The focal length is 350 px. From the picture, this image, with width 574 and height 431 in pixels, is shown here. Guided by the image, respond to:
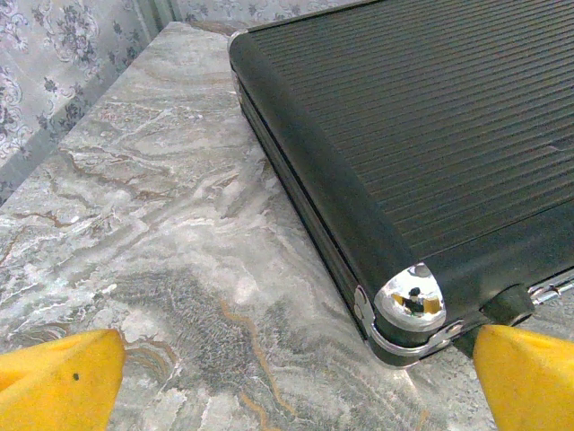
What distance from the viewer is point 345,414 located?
0.140 meters

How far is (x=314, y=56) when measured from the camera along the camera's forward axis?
0.627 ft

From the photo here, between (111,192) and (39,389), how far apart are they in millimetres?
187

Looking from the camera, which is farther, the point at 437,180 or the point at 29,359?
the point at 437,180

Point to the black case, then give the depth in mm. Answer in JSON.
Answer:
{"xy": [430, 135], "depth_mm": 144}

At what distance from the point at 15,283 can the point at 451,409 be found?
22.6 centimetres

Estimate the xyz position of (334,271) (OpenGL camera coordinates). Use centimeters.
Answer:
(1.9, -2.5, -15.6)

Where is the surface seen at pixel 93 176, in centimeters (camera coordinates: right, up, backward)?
(-13.8, 2.8, -24.3)

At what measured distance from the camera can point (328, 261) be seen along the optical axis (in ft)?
0.529

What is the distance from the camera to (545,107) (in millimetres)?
149

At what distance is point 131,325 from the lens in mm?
171

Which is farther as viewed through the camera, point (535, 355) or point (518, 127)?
point (518, 127)

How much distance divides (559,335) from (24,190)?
321 millimetres

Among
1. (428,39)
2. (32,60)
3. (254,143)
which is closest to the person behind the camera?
(428,39)

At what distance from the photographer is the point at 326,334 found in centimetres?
16.1

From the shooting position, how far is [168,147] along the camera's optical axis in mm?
257

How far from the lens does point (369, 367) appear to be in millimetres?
150

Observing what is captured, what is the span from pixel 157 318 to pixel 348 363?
0.308 feet
